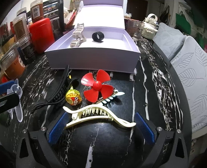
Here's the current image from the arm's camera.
Need depth of the cream hair clip near 99,116 from the camera.
115 mm.
How wide should I open the fingers to get around the wrapped lollipop near 73,97?
27 mm.
Where along the depth axis is the red fan propeller near 97,86, counting from the camera?
122 mm.
